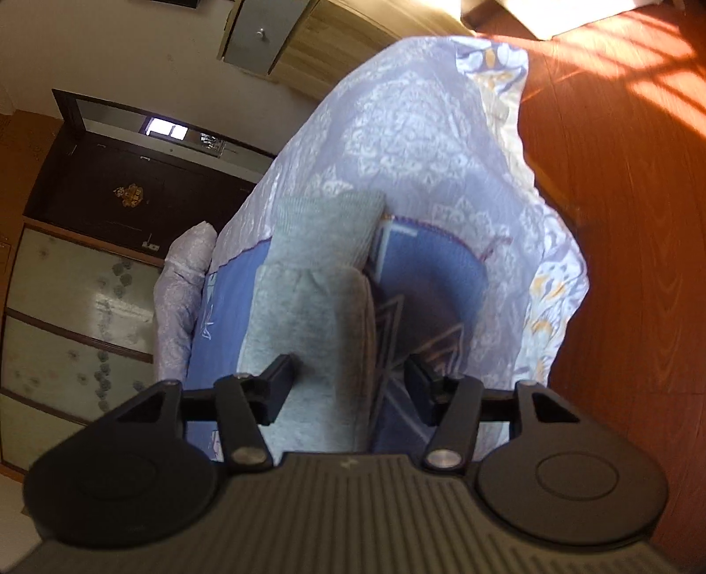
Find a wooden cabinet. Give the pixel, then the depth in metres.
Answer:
(272, 35), 0.662 metres

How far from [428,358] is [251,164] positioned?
289.1cm

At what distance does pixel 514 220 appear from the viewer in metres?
0.202

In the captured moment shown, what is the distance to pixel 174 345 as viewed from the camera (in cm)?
90.7

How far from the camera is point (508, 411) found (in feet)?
0.277

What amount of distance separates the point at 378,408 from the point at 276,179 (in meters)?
0.308

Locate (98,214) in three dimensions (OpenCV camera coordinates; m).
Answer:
(-1.883, -0.541, 1.944)

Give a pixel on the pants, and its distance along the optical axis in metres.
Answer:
(317, 283), 0.149 metres

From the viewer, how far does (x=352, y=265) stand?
0.160 m

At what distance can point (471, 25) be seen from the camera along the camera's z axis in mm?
793

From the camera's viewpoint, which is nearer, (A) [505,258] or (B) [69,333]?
(A) [505,258]

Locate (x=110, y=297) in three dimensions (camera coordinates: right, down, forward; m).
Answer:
(-1.602, 0.080, 1.830)

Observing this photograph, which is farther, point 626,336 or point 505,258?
point 626,336

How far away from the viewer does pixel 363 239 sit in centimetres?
16.7

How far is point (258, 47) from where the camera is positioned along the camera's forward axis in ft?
2.330

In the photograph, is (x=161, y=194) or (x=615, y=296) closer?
(x=615, y=296)

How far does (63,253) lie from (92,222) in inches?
14.26

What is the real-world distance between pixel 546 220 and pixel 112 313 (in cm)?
238.3

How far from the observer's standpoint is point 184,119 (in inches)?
66.31
